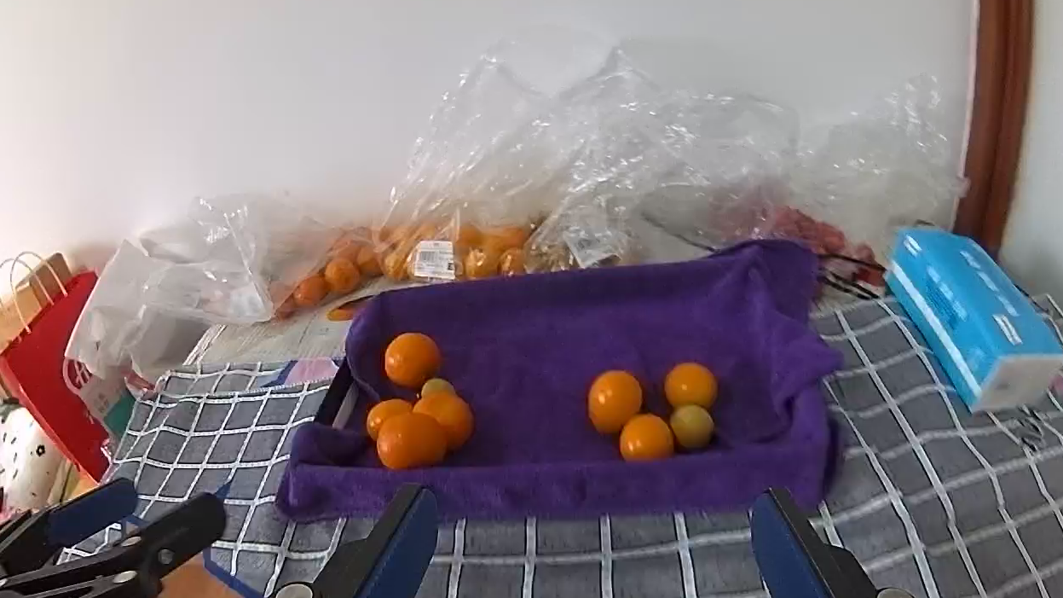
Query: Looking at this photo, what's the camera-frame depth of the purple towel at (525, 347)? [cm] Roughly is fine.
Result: The purple towel at (525, 347) sits about 41 cm away.
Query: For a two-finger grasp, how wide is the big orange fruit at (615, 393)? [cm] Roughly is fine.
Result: Around 3 cm, I'd say.
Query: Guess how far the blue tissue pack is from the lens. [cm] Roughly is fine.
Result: The depth is 27 cm.
